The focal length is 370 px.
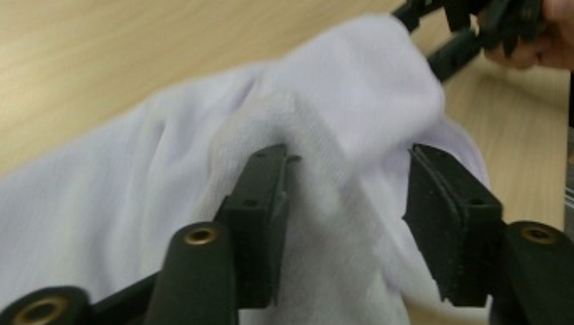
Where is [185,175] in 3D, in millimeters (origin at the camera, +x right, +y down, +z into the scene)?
(-57, 7, 213)

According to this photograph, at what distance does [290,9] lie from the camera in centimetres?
38.0

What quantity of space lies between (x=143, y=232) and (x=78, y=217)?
0.03 meters

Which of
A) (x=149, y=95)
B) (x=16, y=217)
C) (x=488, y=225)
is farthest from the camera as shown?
(x=149, y=95)

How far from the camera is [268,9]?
37.1 centimetres

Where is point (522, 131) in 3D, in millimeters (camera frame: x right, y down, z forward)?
(207, -27, 307)

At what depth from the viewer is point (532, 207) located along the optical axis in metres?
0.25

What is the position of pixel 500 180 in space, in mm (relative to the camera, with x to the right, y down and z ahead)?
(160, 13, 264)

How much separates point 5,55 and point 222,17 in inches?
6.59

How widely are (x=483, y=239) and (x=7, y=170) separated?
233 millimetres

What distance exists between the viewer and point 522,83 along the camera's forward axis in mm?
361

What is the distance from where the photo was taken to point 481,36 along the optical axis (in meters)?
0.23

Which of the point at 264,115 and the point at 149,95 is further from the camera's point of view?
the point at 149,95

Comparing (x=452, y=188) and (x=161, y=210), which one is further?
(x=161, y=210)

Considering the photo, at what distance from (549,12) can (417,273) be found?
0.21 meters

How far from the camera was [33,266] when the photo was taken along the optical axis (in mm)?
177

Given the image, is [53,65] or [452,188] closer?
[452,188]

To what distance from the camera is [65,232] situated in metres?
0.19

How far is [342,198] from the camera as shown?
0.380ft

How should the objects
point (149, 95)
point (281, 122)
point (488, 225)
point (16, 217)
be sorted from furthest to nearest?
point (149, 95)
point (16, 217)
point (281, 122)
point (488, 225)

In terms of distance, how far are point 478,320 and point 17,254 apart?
23.7 cm

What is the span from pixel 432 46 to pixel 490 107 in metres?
0.10

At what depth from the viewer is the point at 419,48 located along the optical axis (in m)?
0.38
